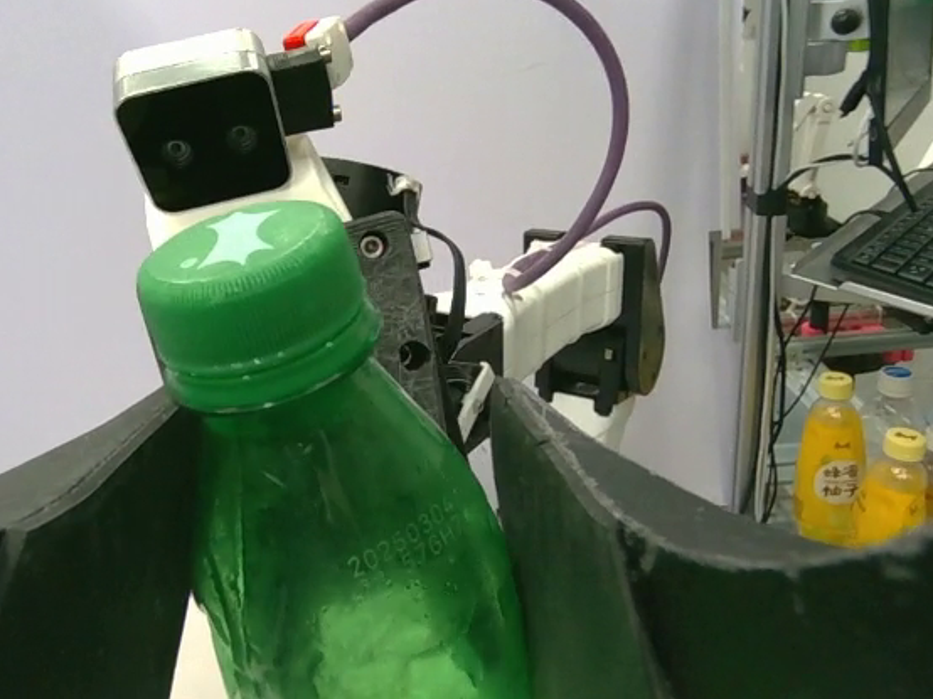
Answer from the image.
Prompt: Please tell me the depth of the green bottle as seen from the camera. I need it in metres. Leave out the unit.
Response: 0.111

Prompt: Depth to the green cap, please. I need it in metres. Leave out the unit.
Response: 0.101

Prompt: how far apart the green cap at (256, 312) and the green bottle at (356, 595)
I need it in metres. Leave out the unit.
Response: 0.046

Prompt: Determine the physical width of the green cap. I need it in metres. Leave out the unit.
Response: 0.032

